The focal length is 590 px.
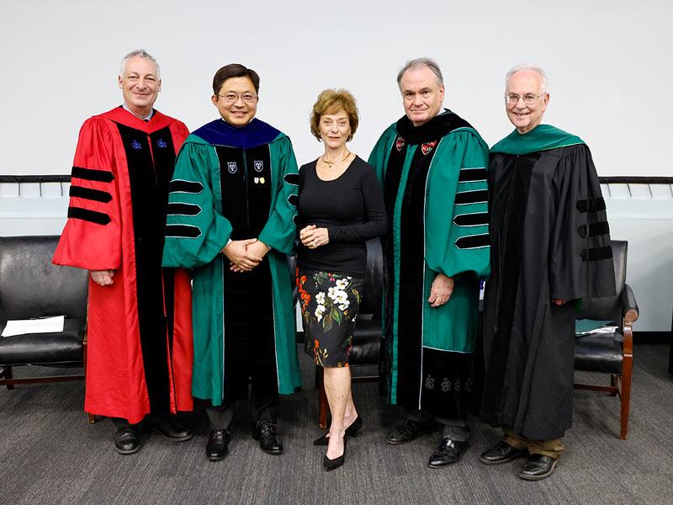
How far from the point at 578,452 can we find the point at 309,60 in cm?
284

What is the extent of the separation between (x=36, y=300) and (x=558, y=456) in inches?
110

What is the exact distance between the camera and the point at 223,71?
94.6 inches

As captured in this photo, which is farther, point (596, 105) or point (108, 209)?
point (596, 105)

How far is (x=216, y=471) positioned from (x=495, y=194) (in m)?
1.63

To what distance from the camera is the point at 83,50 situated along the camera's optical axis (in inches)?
152

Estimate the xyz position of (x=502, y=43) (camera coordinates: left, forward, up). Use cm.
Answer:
(-111, 397, 140)

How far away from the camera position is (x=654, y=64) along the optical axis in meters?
3.96

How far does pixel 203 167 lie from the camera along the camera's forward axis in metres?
2.43

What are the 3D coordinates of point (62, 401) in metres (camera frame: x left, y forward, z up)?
(1.49, 3.23, -0.81)

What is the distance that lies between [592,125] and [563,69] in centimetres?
43

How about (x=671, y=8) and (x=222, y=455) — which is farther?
(x=671, y=8)

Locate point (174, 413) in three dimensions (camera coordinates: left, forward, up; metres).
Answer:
(0.74, 2.69, -0.73)

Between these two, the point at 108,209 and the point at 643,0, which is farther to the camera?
the point at 643,0

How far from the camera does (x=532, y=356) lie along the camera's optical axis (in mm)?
2338

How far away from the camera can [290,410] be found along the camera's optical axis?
10.2 ft

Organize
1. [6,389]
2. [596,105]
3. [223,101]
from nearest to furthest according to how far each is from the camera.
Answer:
[223,101], [6,389], [596,105]

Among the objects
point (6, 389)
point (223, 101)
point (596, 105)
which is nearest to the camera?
point (223, 101)

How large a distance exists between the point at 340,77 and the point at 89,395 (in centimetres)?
252

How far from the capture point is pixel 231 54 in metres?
3.94

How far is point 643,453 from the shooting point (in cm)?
262

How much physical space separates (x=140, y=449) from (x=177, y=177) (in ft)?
4.08

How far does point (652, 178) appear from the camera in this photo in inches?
159
